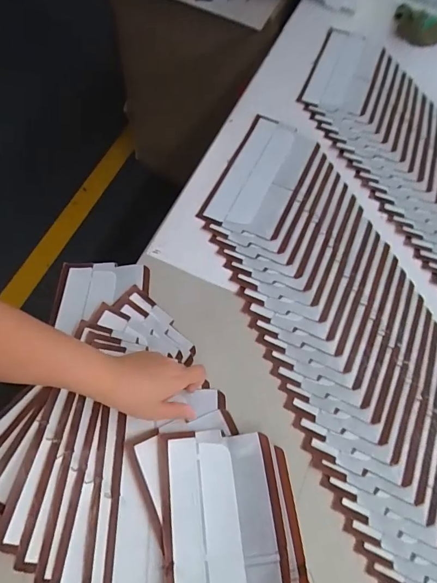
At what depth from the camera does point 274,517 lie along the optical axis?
1.346 feet

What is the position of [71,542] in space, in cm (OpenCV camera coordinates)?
(-15.1, 25.8, 40.5)

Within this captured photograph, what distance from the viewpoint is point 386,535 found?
42.9 centimetres

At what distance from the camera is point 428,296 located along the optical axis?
1.862 ft

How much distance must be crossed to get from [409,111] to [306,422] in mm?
586

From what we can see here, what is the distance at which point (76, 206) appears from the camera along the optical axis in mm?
1681

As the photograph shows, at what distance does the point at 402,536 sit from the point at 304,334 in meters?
0.244

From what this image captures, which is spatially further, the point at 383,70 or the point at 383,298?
the point at 383,70

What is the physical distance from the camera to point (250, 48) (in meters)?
0.984

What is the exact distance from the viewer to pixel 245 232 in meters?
0.585

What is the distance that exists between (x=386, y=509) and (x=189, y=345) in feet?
0.962

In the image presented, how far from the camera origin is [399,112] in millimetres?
705

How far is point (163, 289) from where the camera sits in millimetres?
542

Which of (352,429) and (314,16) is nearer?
(352,429)

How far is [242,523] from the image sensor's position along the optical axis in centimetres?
41.5

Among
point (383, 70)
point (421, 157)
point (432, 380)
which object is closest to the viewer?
point (432, 380)

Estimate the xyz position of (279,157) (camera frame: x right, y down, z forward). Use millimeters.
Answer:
(101, -221, 648)

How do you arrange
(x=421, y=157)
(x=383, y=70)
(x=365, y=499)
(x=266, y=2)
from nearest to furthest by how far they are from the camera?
(x=365, y=499) → (x=421, y=157) → (x=383, y=70) → (x=266, y=2)

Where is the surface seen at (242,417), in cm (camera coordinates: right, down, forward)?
(2.9, 15.6, 48.7)

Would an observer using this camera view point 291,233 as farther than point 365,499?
Yes

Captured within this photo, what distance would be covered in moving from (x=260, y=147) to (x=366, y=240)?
0.757ft

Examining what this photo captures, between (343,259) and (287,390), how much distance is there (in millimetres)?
209

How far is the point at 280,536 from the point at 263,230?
0.386 meters
